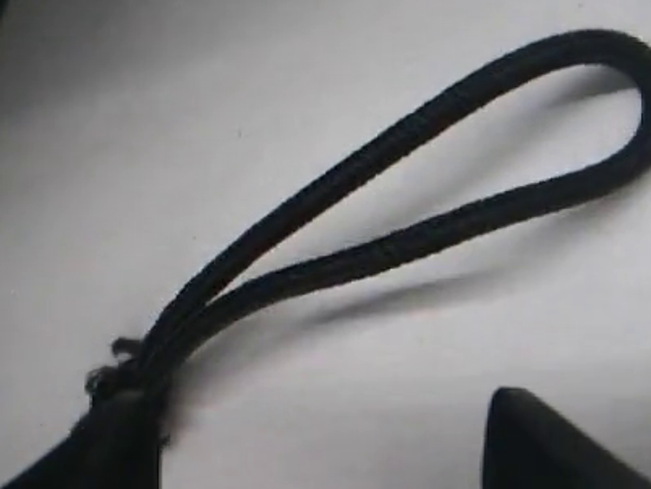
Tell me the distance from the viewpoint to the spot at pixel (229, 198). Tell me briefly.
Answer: Maybe 22.8 centimetres.
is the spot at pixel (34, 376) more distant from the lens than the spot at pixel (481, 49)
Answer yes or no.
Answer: Yes.
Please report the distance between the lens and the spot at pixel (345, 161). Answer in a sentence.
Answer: Its depth is about 18.5 centimetres.
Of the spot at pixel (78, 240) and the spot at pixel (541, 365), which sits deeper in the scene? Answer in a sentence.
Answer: It's the spot at pixel (78, 240).
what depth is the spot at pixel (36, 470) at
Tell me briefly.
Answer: About 9.0 centimetres from the camera.
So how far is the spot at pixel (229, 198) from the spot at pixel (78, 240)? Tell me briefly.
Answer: Straight line: 6.0 centimetres.
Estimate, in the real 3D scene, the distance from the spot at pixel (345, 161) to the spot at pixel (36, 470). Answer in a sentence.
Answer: It comes to 11.2 centimetres.
